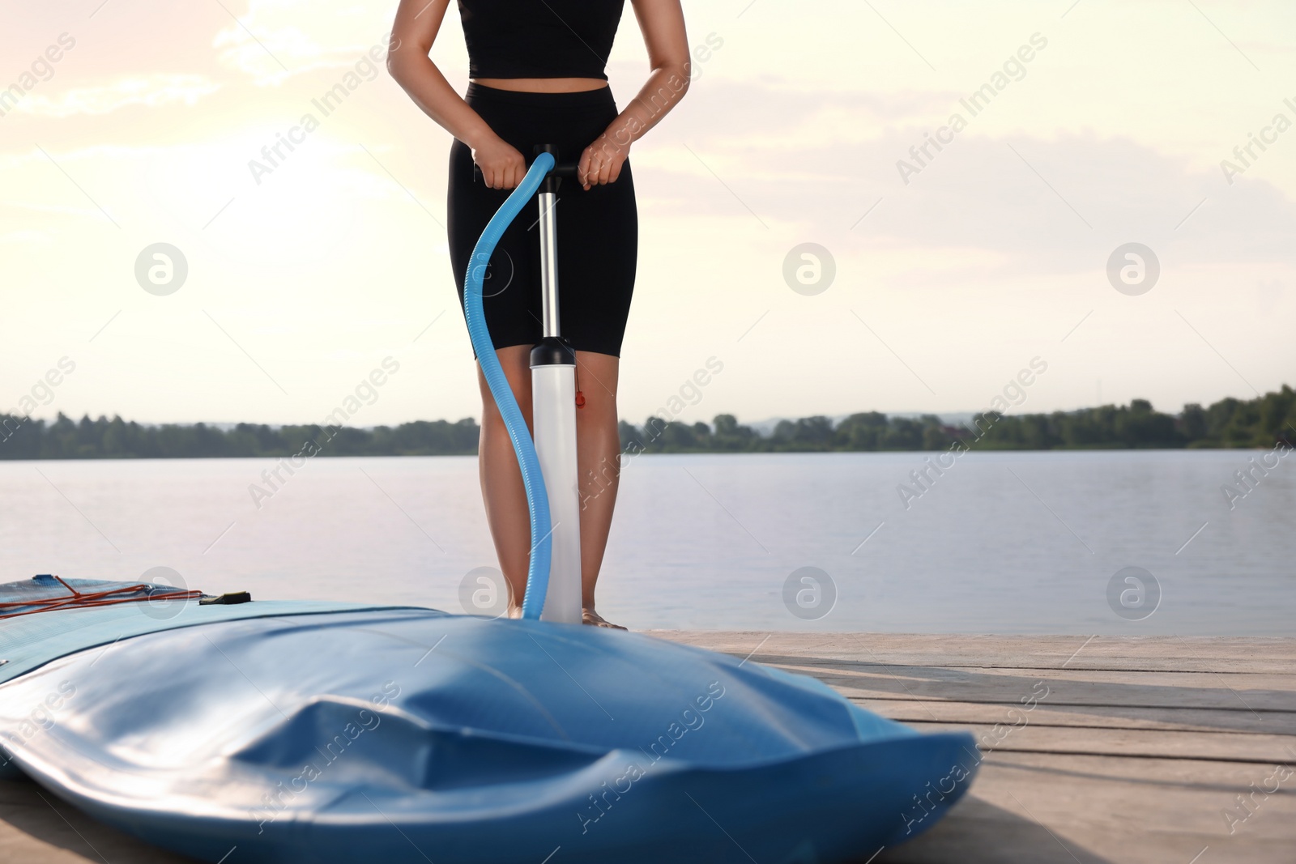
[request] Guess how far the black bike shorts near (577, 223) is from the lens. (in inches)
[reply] approximately 105.2 in
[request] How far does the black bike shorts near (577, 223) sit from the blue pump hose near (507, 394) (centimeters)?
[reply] approximately 45.5 cm
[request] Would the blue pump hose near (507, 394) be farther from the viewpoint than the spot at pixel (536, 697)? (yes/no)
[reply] yes
